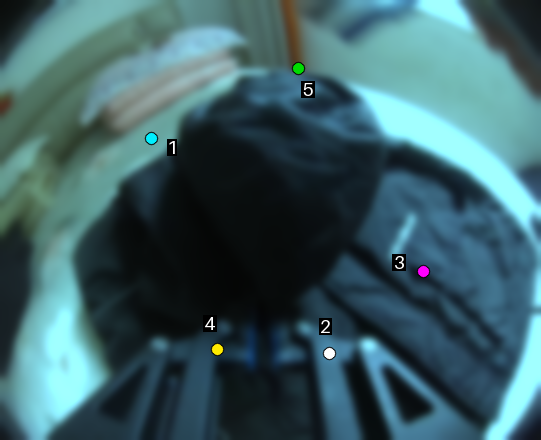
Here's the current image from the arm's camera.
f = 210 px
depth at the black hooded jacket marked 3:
17.3 cm
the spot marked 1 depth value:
48.3 cm
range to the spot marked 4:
6.6 cm
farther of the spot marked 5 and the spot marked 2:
the spot marked 5
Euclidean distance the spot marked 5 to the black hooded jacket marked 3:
145.9 cm
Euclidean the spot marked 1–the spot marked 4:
60.0 cm
